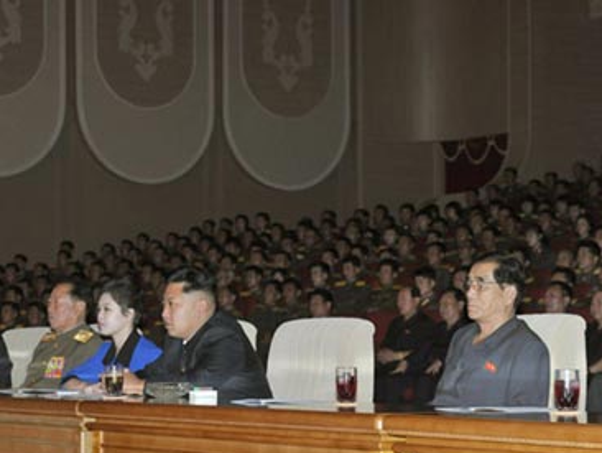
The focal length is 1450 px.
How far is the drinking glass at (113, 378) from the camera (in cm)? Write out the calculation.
Edges: (113, 364), (113, 396)
True size: about 9.4 cm
Size in the image = 396 - 364 = 32 px
Depth = focal length * true size / size in the image = 1450 * 9.4 / 32 = 425.9 cm
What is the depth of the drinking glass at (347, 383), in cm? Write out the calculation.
Edges: (346, 366), (346, 404)
True size: about 9.8 cm
Size in the image = 404 - 366 = 38 px
Depth = focal length * true size / size in the image = 1450 * 9.8 / 38 = 373.9 cm
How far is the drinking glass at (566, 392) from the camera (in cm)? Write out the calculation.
Edges: (567, 368), (566, 411)
True size: about 9.2 cm
Size in the image = sqrt((567 - 566)^2 + (411 - 368)^2) = 43 px
Depth = focal length * true size / size in the image = 1450 * 9.2 / 43 = 310.2 cm
